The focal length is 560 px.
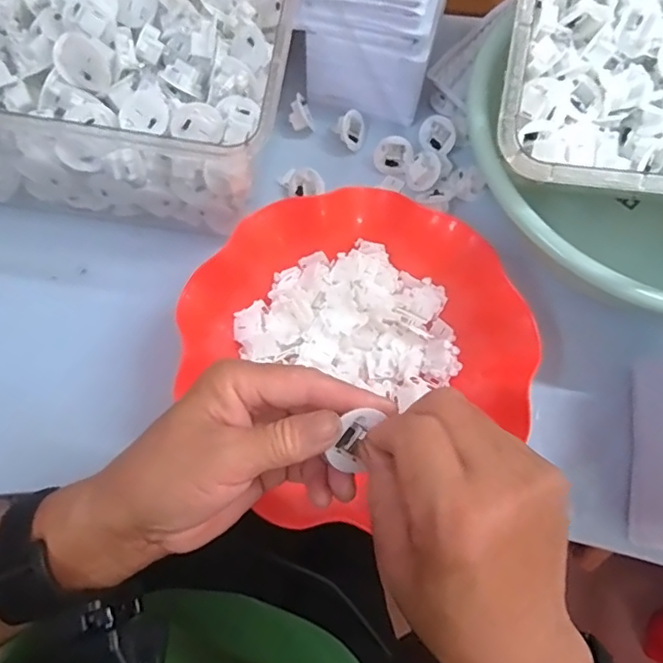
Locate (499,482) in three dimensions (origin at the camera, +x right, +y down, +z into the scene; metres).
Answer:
(0.061, 0.055, 0.203)

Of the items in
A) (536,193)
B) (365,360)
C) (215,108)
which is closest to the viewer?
(215,108)

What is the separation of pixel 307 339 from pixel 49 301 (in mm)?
199

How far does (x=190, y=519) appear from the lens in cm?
24.0

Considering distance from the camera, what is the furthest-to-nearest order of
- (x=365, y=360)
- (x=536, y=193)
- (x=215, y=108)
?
(x=536, y=193)
(x=365, y=360)
(x=215, y=108)

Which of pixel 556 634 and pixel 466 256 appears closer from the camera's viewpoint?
pixel 556 634

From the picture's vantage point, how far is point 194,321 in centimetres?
38.1

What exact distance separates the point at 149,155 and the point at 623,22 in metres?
0.310

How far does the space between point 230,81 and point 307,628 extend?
0.414 m

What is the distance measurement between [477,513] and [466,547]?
1.2 cm

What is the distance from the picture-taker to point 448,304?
1.345ft

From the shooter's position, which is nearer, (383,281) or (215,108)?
(215,108)

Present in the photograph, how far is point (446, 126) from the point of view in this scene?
0.471m

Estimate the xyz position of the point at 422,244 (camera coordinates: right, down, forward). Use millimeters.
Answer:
(66, -63, 404)

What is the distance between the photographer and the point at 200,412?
24.8cm

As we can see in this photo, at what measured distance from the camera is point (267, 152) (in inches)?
18.95

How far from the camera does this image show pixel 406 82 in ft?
1.478

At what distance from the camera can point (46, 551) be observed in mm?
248

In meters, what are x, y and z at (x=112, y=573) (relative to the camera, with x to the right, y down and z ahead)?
(-0.102, 0.113, 0.260)

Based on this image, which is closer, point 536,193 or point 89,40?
point 89,40

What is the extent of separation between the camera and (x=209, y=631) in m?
0.367

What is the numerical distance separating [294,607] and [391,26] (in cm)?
47.3

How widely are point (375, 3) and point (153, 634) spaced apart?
0.422m
